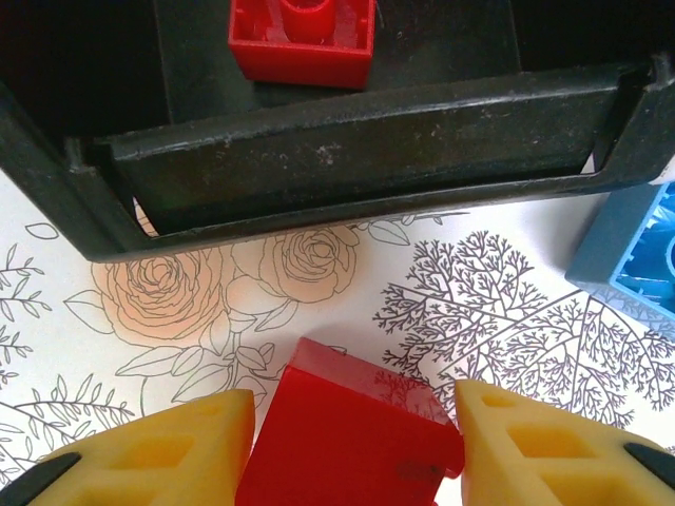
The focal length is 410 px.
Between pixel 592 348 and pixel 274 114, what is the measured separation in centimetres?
10.6

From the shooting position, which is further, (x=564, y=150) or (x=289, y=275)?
(x=289, y=275)

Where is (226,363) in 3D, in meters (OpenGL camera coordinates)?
(-0.032, -0.031, -0.114)

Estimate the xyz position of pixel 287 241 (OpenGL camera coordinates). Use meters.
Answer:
(-0.015, 0.003, -0.115)

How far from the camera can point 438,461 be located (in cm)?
8.3

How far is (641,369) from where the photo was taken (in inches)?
4.50

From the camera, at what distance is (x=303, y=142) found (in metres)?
0.073

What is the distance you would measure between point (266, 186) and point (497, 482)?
0.208 ft

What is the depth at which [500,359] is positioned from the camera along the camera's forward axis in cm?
11.4

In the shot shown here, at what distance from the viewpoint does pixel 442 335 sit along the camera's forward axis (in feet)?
0.375

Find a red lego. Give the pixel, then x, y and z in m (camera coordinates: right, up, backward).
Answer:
(349, 443), at (0.002, -0.039, -0.083)

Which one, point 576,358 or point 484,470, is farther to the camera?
point 576,358

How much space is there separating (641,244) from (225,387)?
0.367 feet

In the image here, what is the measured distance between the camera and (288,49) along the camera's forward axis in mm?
95

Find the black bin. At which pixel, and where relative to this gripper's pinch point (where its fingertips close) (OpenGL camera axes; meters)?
[349, 158], offset (0.000, 0.052, 0.017)

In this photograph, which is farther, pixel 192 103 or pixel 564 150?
pixel 192 103

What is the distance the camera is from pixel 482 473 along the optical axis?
0.226ft

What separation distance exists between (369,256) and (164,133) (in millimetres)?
63

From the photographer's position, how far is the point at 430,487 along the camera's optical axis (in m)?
0.084
